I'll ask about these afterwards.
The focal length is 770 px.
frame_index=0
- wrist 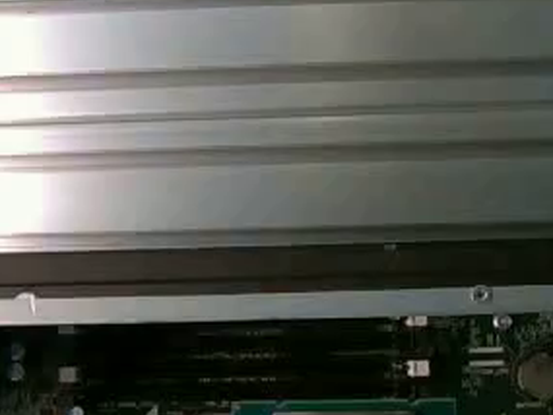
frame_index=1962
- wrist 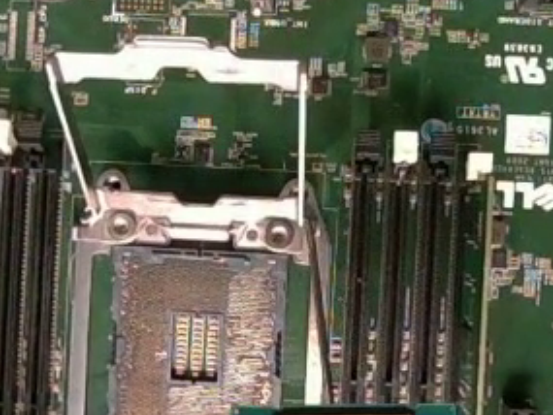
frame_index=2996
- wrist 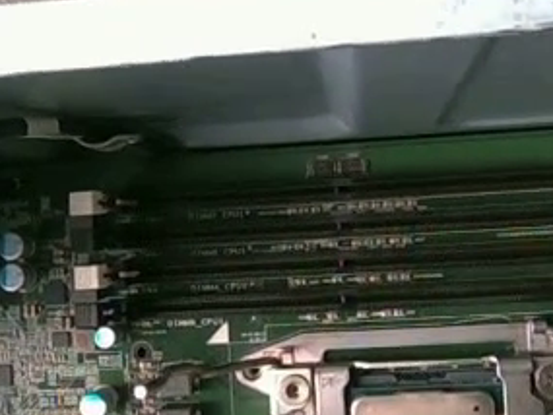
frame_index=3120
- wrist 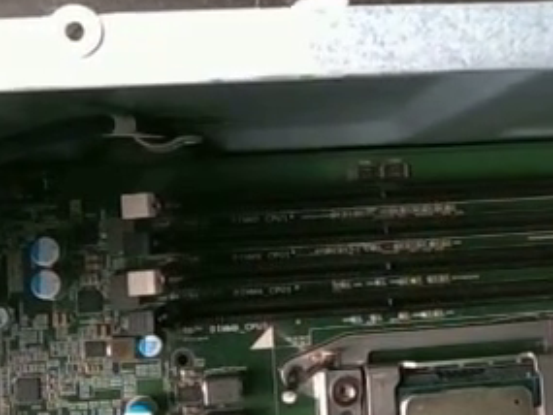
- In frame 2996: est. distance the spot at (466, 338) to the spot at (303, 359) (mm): 46
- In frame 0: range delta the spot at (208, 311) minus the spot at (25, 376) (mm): -150
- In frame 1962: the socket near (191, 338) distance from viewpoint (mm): 228
